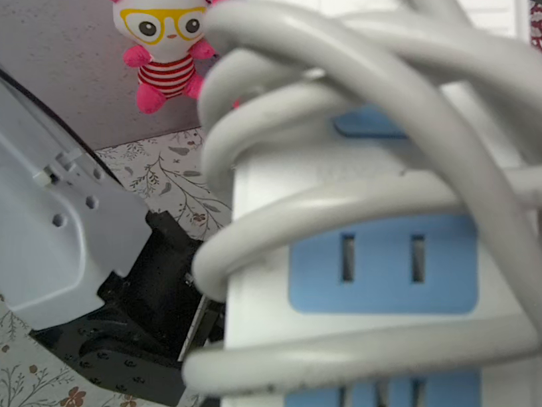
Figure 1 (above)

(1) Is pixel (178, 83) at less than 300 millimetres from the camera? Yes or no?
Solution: no
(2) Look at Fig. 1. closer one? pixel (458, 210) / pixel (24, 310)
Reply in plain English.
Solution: In the comparison between pixel (458, 210) and pixel (24, 310), the closer to the camera is pixel (458, 210).
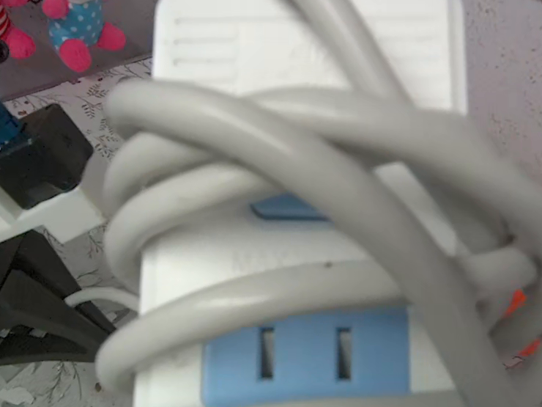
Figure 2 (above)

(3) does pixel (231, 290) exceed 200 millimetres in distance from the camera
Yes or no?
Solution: no
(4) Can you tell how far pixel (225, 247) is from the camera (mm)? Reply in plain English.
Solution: In camera coordinates, pixel (225, 247) has a depth of 80 millimetres.
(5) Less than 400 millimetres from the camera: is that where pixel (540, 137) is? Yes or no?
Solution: no
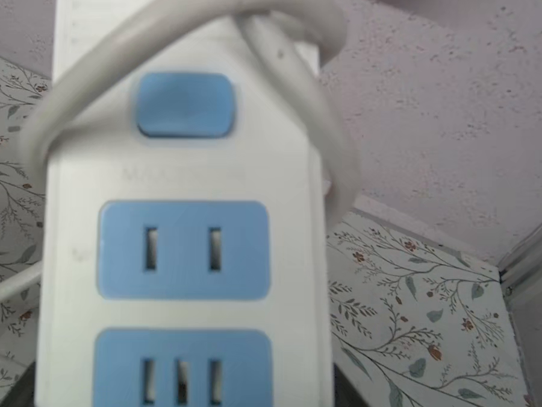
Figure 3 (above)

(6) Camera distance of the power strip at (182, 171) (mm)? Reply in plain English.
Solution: The camera sees the power strip at (182, 171) at a depth of 76 millimetres.
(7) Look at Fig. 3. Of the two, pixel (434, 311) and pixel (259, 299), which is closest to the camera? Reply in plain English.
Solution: Checking pixel (434, 311) against pixel (259, 299), the one with less depth is pixel (259, 299).
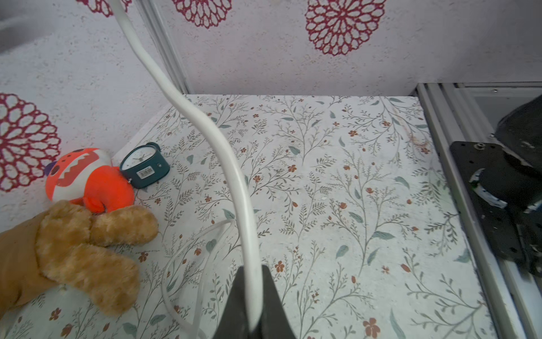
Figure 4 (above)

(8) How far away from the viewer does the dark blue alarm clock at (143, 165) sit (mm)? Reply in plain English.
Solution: The dark blue alarm clock at (143, 165) has a depth from the camera of 402 millimetres.
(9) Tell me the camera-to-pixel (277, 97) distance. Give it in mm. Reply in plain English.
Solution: Pixel (277, 97) lies at roughly 563 millimetres from the camera.
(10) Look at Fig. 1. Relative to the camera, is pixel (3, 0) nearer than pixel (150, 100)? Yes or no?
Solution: yes
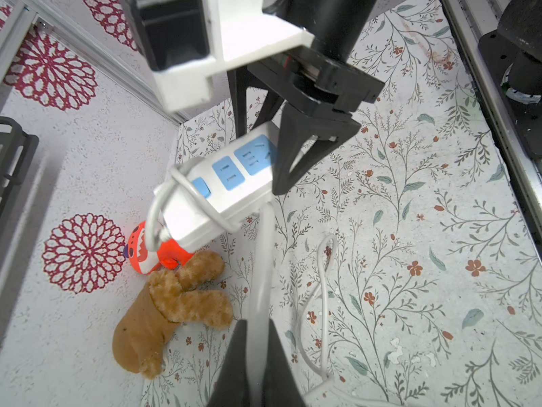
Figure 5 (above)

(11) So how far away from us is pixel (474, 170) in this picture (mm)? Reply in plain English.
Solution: Pixel (474, 170) appears at a camera distance of 334 millimetres.
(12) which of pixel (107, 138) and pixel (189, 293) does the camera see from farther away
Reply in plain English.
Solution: As for pixel (107, 138) and pixel (189, 293), the farther away is pixel (107, 138).
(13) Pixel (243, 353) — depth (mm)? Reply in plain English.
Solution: Relative to the camera, pixel (243, 353) sits at a depth of 74 millimetres.
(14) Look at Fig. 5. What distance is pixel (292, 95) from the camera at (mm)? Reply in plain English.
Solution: Pixel (292, 95) is at a depth of 144 millimetres.
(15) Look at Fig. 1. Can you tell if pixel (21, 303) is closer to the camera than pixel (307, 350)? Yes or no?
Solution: no
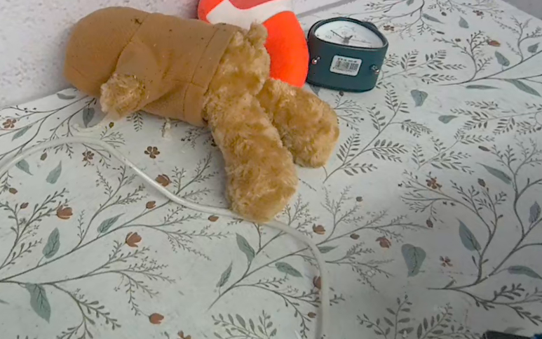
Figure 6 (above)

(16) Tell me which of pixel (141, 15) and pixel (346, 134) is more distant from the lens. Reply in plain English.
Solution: Of the pair pixel (141, 15) and pixel (346, 134), the one farther out is pixel (346, 134).
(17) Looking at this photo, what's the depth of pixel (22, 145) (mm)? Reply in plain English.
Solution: The depth of pixel (22, 145) is 471 millimetres.
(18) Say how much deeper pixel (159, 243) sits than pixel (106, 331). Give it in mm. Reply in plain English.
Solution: Depth-wise, pixel (159, 243) exceeds pixel (106, 331) by 62 millimetres.
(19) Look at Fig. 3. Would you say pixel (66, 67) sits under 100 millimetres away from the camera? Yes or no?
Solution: yes
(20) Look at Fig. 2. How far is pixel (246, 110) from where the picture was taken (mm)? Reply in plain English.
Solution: Pixel (246, 110) appears at a camera distance of 67 millimetres.
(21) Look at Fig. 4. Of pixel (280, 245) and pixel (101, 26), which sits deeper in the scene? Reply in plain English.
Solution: For pixel (280, 245) versus pixel (101, 26), the deeper object is pixel (101, 26).
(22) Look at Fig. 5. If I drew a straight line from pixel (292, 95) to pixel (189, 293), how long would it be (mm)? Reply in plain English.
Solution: The segment joining pixel (292, 95) and pixel (189, 293) has a length of 428 millimetres.
